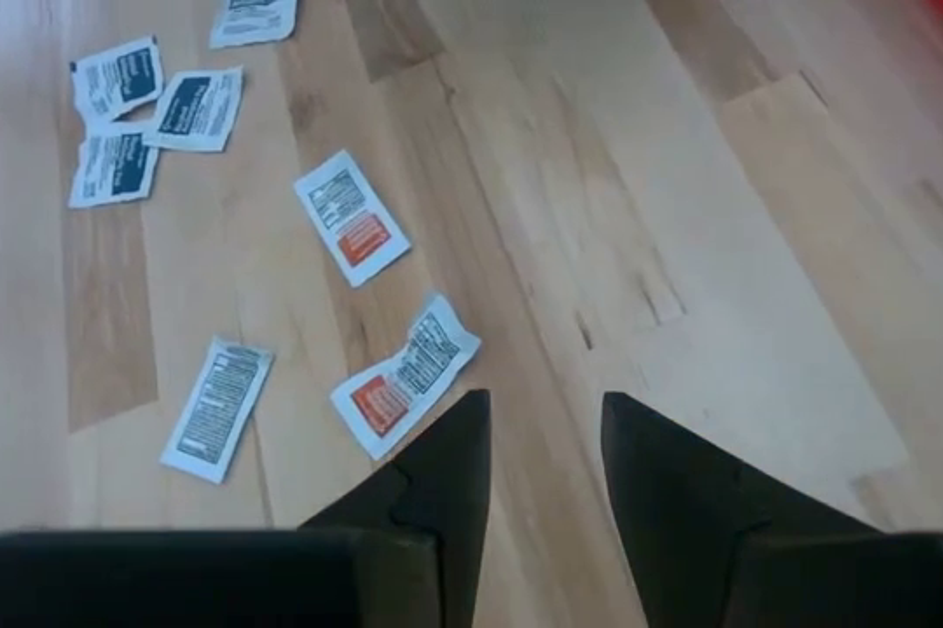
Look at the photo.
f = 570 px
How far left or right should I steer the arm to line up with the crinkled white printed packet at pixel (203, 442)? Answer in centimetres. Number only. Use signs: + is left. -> 13.1
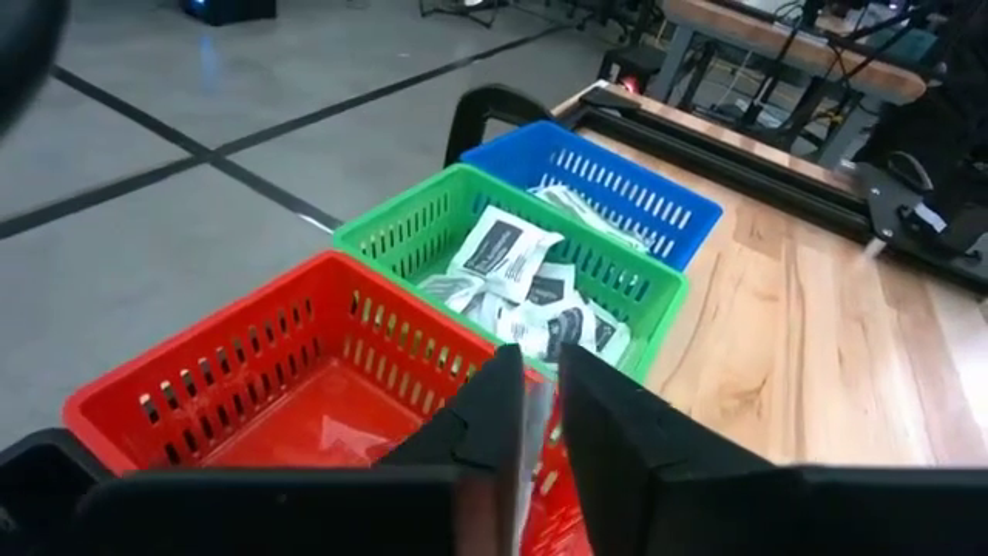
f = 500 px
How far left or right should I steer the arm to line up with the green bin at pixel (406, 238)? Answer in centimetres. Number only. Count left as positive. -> 6.1
